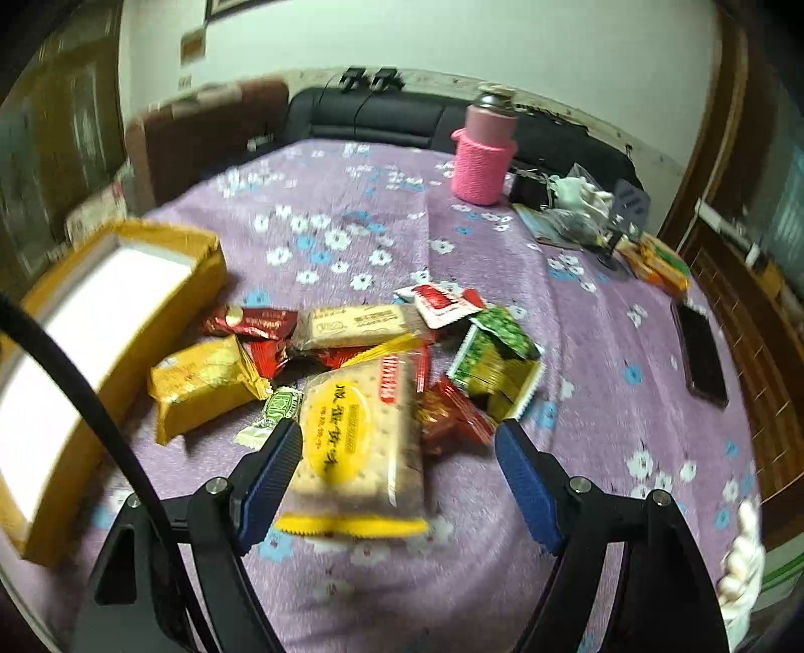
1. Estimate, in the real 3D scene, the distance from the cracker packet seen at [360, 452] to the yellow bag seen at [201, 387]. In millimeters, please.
Estimated: 97 millimeters.
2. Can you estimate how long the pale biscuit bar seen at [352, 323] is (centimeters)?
Roughly 8.8 centimeters at its longest.
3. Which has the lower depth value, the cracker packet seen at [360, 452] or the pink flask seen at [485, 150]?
The cracker packet is the nearer one.
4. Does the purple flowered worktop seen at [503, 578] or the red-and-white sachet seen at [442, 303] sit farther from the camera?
The red-and-white sachet is farther.
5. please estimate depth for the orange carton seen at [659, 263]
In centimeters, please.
Estimated at 30.7 centimeters.
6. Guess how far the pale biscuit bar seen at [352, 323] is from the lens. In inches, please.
About 8.0 inches from the camera.
